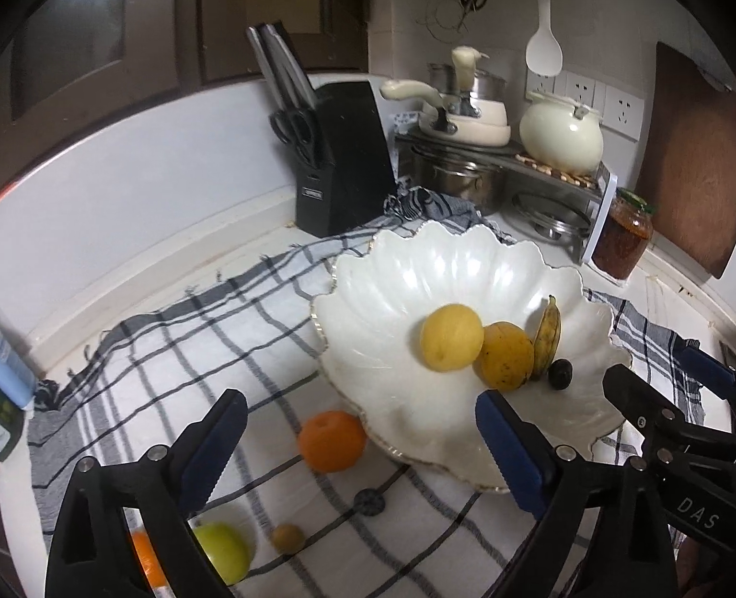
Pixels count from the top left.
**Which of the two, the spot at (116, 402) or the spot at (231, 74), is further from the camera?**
spot at (231, 74)

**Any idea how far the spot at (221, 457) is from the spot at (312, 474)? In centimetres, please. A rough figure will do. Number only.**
14

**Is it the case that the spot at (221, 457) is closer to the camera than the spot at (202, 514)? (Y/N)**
Y

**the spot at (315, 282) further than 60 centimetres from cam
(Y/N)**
N

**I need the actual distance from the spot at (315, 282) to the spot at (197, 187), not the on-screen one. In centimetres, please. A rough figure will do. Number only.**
23

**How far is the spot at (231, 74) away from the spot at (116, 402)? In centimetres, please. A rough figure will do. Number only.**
48

